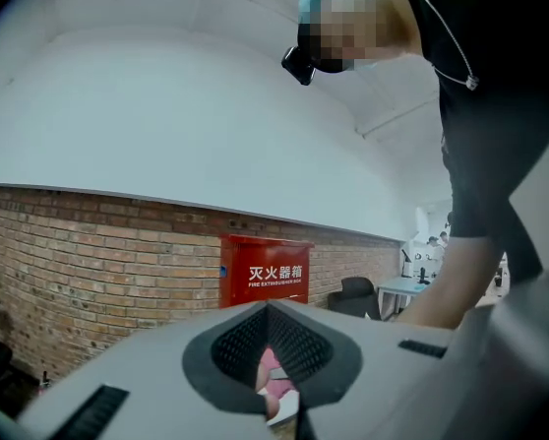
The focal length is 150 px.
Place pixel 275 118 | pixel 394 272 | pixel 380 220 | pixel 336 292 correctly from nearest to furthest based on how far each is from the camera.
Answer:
1. pixel 275 118
2. pixel 336 292
3. pixel 380 220
4. pixel 394 272

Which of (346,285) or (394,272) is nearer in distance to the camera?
(346,285)

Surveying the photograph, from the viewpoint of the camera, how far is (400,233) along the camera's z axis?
225.9 cm

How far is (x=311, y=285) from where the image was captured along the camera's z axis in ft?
3.70

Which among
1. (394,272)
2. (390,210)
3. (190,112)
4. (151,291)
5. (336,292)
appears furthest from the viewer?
(394,272)

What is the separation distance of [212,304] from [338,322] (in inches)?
34.21

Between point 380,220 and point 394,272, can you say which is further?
point 394,272

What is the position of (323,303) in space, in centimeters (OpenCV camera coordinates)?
(44.1, 73.6, 117.8)

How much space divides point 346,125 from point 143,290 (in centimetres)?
246.1

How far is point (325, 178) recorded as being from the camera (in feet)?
3.84

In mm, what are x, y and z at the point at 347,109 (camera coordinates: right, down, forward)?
(1052, -1562, 1748)

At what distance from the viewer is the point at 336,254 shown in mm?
1349

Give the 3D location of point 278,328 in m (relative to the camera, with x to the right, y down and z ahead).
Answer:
(0.004, 0.075, 0.088)

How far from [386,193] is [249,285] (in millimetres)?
2442

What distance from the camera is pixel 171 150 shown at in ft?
1.94

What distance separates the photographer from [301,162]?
104.5cm

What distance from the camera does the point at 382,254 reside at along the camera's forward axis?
1.99 metres

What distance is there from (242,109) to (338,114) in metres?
1.36

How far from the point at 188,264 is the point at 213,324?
776 millimetres

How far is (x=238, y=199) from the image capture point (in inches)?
29.62

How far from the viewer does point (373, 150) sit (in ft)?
6.55

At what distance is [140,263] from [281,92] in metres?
1.62

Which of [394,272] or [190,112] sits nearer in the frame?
[190,112]
